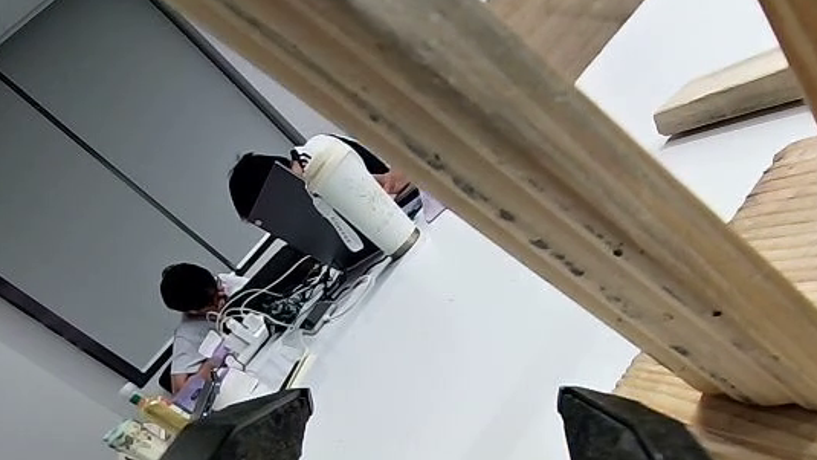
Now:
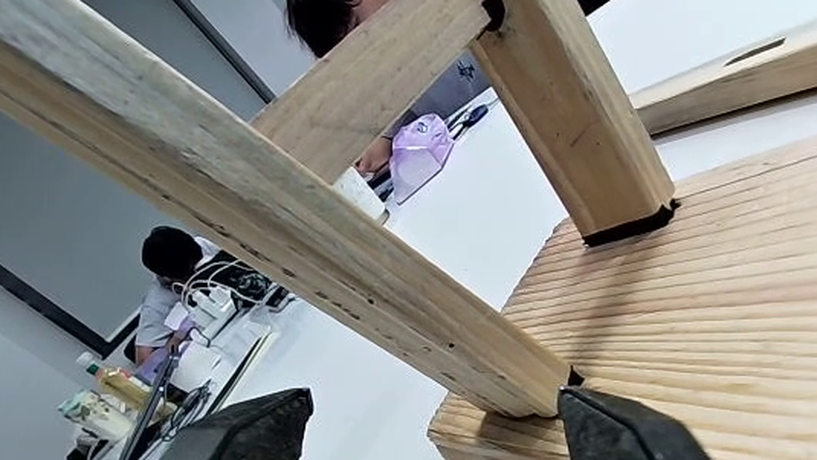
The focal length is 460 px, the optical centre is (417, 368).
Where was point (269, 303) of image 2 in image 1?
[302, 326]
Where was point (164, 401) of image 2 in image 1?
hidden
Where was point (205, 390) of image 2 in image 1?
hidden
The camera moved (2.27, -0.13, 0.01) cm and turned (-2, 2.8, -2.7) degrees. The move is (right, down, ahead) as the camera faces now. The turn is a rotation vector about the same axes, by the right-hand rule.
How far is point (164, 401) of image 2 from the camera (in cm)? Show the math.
Same point in image 1: hidden, so can't triangulate
Depth by eye: about 77.0 cm
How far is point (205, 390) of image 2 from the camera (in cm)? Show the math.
Same point in image 1: hidden, so can't triangulate
Depth by eye: about 75.9 cm
